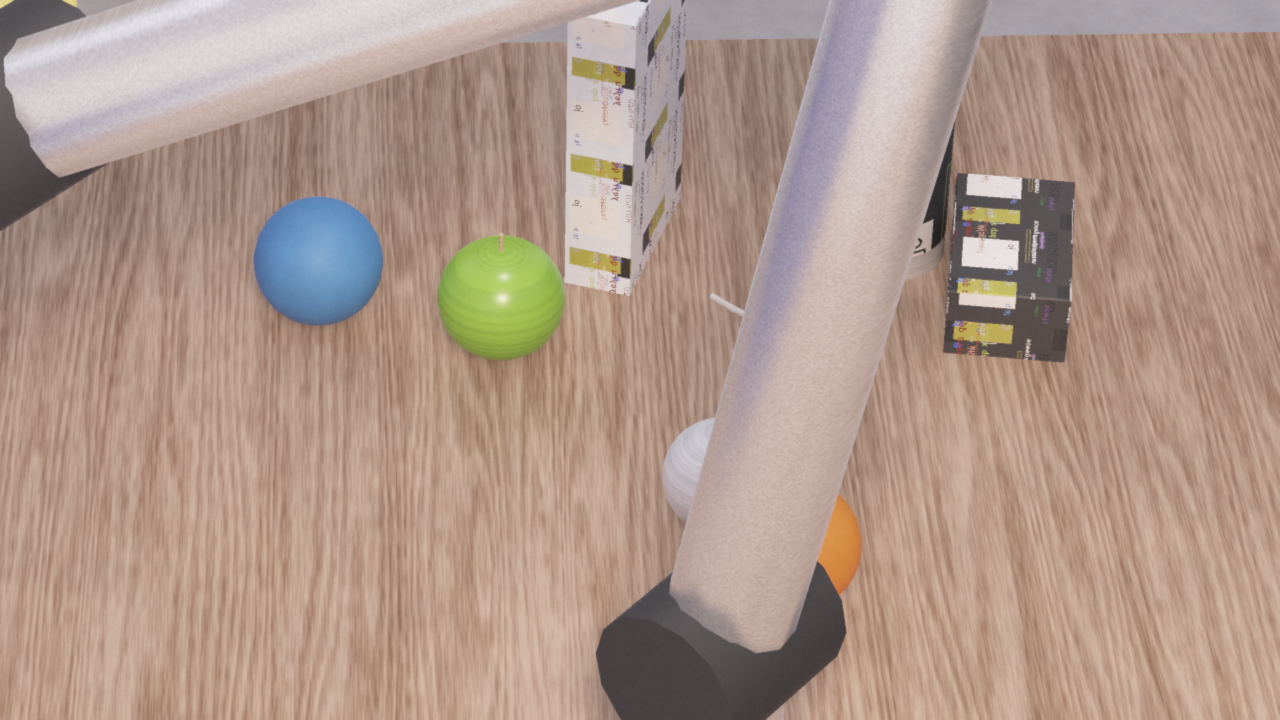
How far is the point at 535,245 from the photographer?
2006 mm

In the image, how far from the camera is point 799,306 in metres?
1.502

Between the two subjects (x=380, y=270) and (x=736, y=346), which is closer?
(x=736, y=346)

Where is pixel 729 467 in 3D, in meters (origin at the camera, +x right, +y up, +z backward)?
(0.036, -0.043, -1.576)

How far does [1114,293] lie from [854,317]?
1.946ft

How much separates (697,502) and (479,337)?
1.296 feet

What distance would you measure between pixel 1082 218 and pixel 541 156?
0.298m

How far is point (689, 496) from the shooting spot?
1879mm

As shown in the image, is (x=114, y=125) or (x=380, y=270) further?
(x=380, y=270)

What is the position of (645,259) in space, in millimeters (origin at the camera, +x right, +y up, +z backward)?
(3, 53, -2078)

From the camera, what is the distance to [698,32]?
3519 mm

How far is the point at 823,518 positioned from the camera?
1.599 m

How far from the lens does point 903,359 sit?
202.3 centimetres

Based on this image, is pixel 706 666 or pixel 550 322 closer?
pixel 706 666

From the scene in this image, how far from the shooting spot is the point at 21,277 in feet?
6.764

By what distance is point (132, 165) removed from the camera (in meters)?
2.144

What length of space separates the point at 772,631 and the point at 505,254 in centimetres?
40.5
